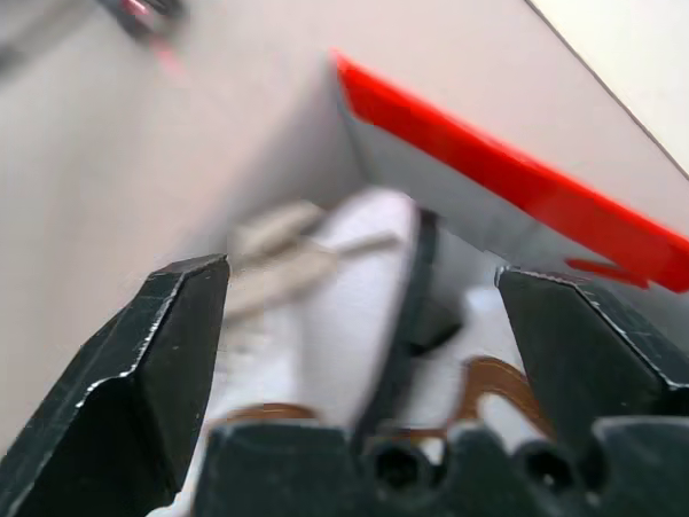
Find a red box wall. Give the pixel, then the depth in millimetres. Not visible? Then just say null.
(521, 185), 129 mm
